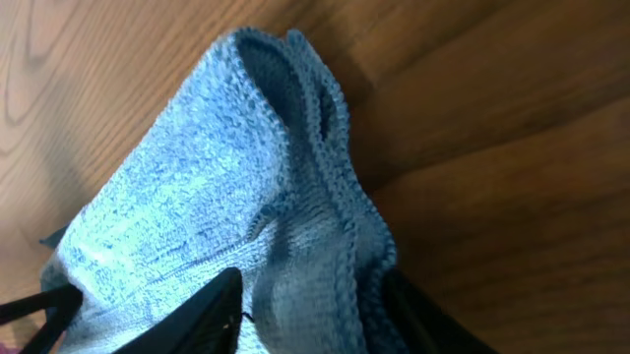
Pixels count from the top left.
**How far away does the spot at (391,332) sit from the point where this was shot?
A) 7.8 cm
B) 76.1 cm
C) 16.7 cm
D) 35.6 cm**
A)

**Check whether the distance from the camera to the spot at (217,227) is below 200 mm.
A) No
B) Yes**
B)

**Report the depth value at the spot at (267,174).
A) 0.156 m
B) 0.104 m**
B)

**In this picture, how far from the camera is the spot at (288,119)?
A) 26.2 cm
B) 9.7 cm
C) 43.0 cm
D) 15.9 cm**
B)

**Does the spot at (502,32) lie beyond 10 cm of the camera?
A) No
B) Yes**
A)

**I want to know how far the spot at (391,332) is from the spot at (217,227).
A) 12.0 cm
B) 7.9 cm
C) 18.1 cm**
B)

